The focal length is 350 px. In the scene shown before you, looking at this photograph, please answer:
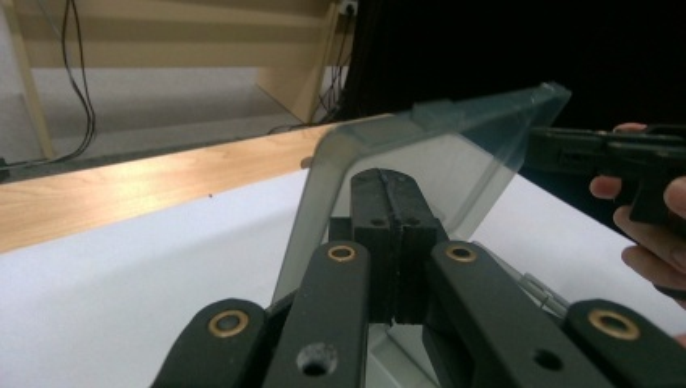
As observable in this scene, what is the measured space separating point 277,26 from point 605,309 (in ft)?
5.509

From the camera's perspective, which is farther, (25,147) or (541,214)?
(25,147)

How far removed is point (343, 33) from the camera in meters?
1.729

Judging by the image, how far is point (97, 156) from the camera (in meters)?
1.371

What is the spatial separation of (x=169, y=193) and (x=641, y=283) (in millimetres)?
485

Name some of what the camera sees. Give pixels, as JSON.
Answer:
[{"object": "lid", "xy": [421, 162]}]

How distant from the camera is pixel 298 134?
0.479 meters

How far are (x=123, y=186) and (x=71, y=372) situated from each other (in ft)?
0.601

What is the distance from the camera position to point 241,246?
10.74 inches

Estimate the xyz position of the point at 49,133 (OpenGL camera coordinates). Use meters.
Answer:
(-1.124, 0.232, -1.333)

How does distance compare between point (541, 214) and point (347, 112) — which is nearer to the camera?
point (541, 214)

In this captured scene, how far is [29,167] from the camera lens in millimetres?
1227

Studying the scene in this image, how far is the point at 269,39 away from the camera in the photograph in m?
1.537

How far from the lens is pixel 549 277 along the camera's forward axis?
33.7cm

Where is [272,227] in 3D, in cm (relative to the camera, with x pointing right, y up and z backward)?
(-6.0, -2.8, -29.9)

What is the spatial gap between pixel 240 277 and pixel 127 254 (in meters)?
0.078

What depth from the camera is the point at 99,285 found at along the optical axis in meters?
0.219

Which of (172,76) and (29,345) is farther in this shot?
(172,76)
